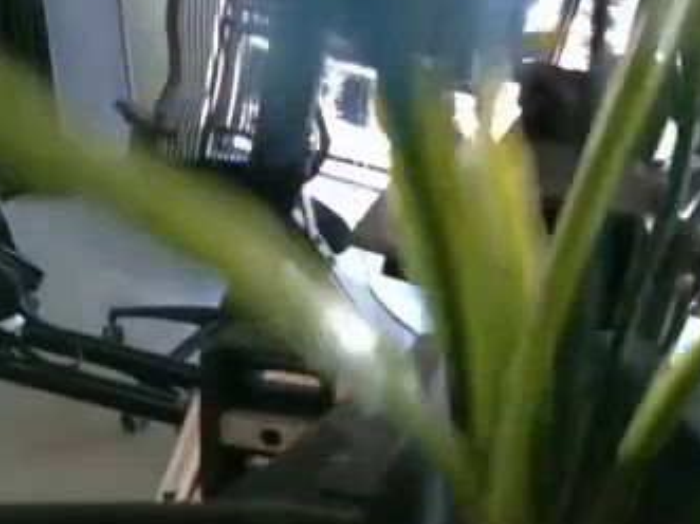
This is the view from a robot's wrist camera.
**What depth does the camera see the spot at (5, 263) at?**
0.68 m.

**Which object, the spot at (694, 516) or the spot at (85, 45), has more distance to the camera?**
The spot at (85, 45).

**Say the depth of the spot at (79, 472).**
1.75 m.

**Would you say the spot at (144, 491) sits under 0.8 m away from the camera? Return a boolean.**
False

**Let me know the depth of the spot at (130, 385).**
0.71 m.

